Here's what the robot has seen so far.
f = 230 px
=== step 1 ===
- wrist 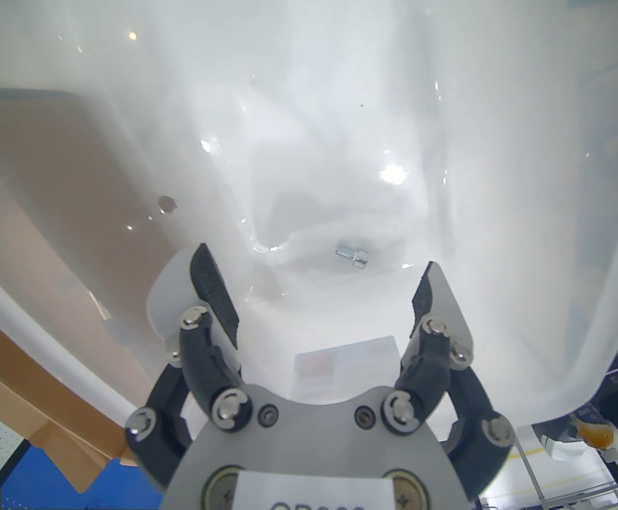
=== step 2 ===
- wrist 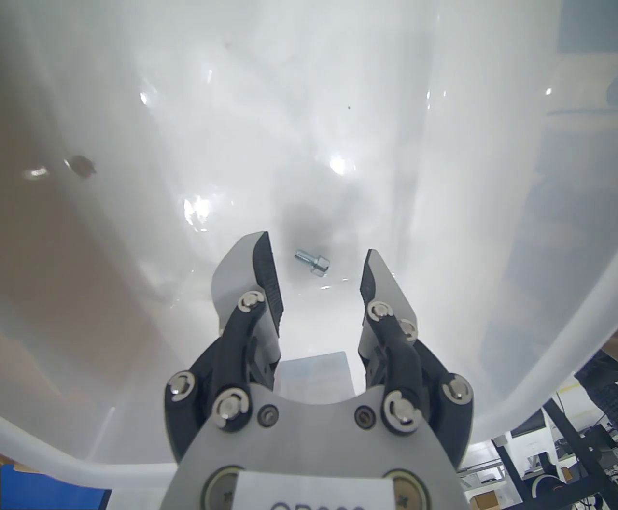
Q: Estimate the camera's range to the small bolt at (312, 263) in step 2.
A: Depth: 15.1 cm.
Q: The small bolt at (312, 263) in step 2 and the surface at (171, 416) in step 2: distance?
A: 10.6 cm or so.
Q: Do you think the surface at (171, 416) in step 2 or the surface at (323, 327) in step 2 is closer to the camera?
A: The surface at (171, 416) in step 2.
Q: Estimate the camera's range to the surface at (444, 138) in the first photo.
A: 12.3 cm from the camera.
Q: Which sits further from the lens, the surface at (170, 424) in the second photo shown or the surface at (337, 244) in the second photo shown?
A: The surface at (337, 244) in the second photo shown is farther.
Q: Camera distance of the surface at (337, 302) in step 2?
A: Approximately 18.1 cm.
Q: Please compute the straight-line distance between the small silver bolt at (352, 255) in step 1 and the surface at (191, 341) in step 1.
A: roughly 11.5 cm
